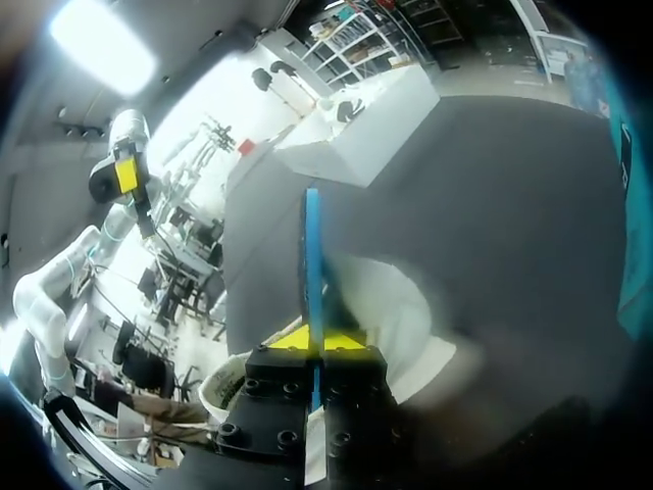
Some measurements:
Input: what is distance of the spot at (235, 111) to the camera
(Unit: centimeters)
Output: The depth is 350.3 cm.
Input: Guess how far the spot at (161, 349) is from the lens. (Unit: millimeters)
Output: The camera is 3294 mm from the spot at (161, 349).
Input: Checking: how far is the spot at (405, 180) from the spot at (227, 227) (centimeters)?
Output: The distance is about 85.9 cm.
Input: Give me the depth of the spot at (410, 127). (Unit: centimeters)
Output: Approximately 32.6 cm.
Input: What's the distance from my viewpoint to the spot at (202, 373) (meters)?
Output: It's roughly 1.952 m from the lens.
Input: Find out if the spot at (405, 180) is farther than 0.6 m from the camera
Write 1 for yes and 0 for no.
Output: 0
